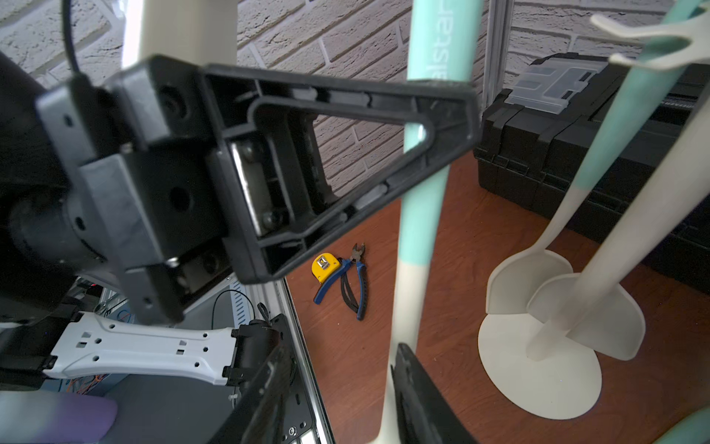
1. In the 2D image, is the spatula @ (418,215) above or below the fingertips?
above
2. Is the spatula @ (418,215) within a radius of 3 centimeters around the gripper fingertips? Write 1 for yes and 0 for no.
0
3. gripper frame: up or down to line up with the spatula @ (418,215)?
up
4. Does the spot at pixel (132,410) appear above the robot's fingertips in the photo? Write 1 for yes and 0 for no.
0
